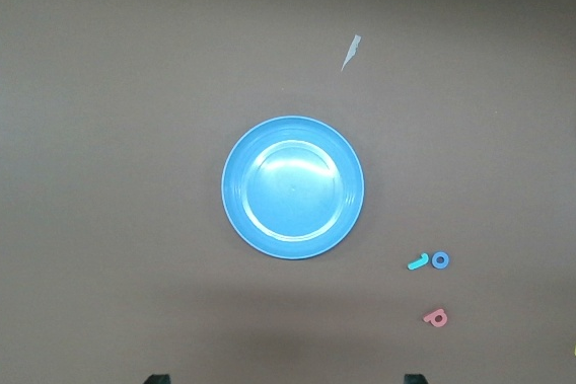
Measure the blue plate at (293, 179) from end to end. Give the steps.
True size: about 19.7 cm
Opposite edges: (292, 117), (292, 258)
Apparent size = 258 - 117 = 141 px
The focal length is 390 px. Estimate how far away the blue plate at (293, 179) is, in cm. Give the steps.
Depth = focal length * true size / apparent size = 390 * 19.7 / 141 = 54.5 cm
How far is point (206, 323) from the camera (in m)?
0.581
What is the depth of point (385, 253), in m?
0.575
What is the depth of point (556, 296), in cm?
58.2
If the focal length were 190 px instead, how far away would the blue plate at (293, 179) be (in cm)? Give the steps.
Depth = focal length * true size / apparent size = 190 * 19.7 / 141 = 26.5 cm
